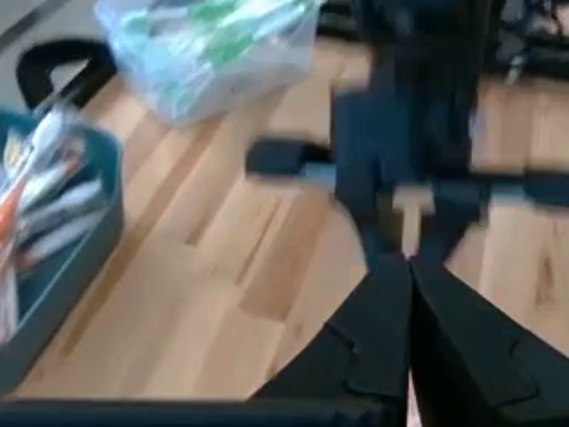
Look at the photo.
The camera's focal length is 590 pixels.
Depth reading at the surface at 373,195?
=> The surface at 373,195 has a depth from the camera of 11.8 in.
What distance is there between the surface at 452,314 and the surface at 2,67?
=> In the real scene, the surface at 452,314 and the surface at 2,67 are separated by 101.6 in, point to point.
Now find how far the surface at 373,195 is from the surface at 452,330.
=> Between the surface at 452,330 and the surface at 373,195, the distance is 9.0 in.
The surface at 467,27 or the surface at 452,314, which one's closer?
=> Measured from the camera, the closer of the surface at 452,314 and the surface at 467,27 is the surface at 452,314.
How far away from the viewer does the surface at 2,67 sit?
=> The surface at 2,67 sits 92.3 in from the camera.
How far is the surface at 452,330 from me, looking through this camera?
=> From where the picture was taken, the surface at 452,330 is about 2.9 in away.
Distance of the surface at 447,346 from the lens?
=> The range from the camera to the surface at 447,346 is 2.8 in.
